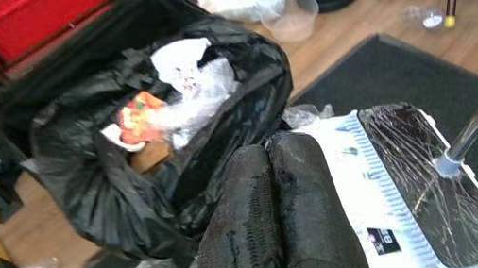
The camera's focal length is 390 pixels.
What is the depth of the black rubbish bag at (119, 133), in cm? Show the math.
Real size ~ 49.9 cm
Endpoints: (66, 215), (202, 10)
Size in the image = sqrt((202 - 66)**2 + (215 - 10)**2) = 246 px
Depth = focal length * real size / size in the image = 390 * 49.9 / 246 = 79.1 cm
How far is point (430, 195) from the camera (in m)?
0.50
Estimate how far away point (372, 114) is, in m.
0.59
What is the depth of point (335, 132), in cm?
58.8
